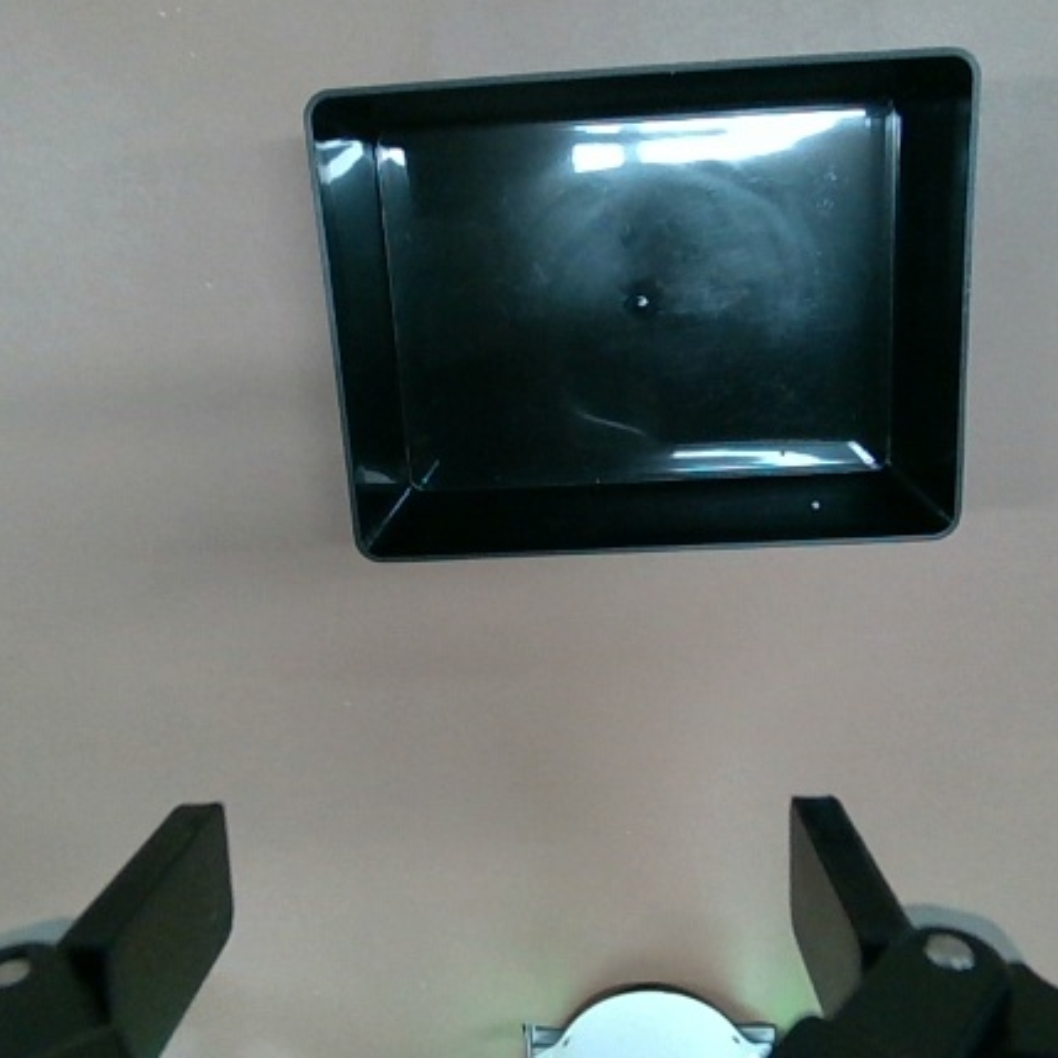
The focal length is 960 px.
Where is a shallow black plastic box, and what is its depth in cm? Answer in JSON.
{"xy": [652, 307], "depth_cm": 57.5}
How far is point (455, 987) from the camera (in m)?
0.715
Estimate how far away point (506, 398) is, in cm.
59.4
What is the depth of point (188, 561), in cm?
63.2
